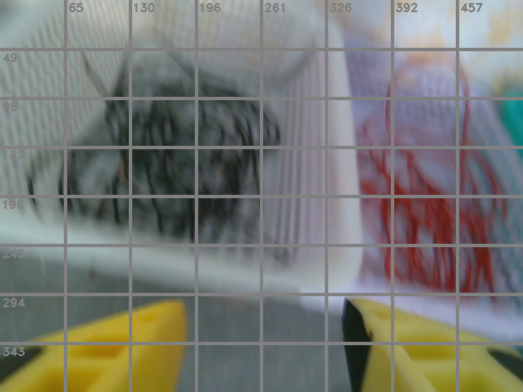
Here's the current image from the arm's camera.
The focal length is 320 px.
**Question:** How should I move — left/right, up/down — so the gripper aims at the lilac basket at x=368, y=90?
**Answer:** 15.0 centimeters right; 1.0 centimeters up

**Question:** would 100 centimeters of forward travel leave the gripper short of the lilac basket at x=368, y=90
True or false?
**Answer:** false

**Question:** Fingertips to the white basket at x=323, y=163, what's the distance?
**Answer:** approximately 19.3 centimeters

